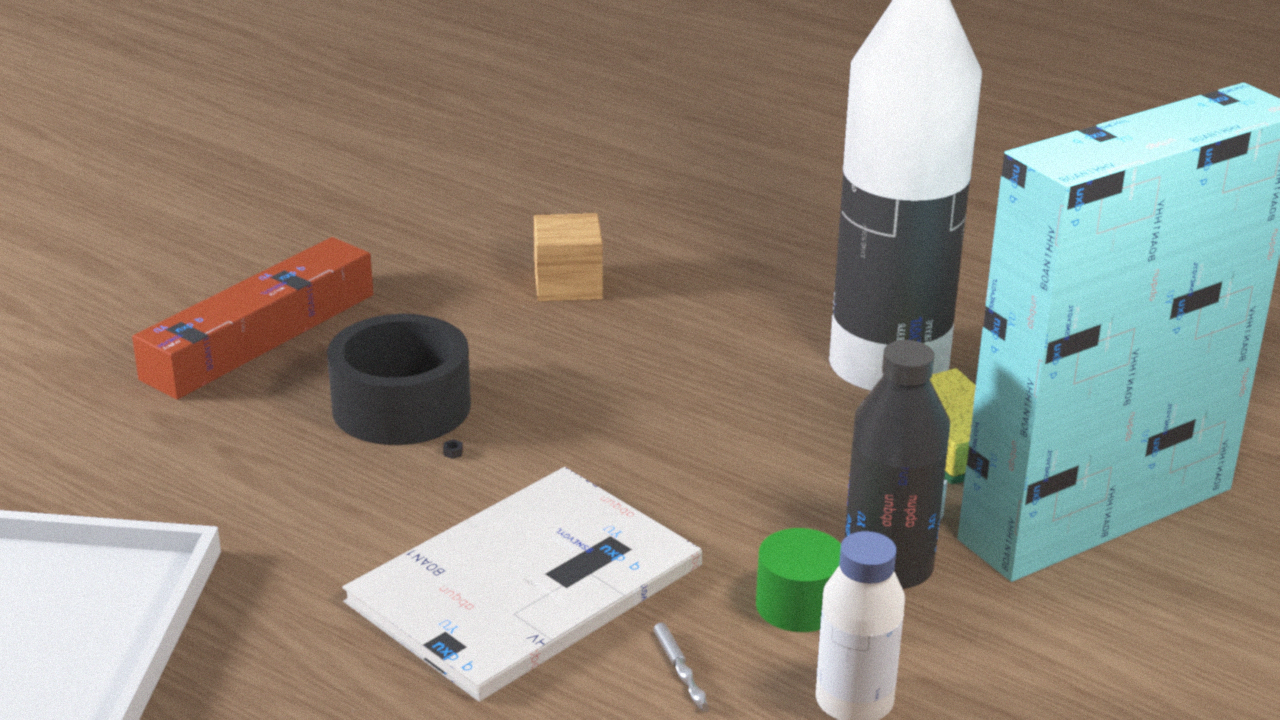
The bottle at pixel 901,461 appears at a camera distance of 3.8 feet.
From the camera's viewpoint, the closer of point 279,180 and point 1005,278 is point 1005,278.
Along the camera's viewing axis, the cube at pixel 568,257 is 4.9 feet out.
The camera depth at the box at pixel 252,317 is 4.6 feet.
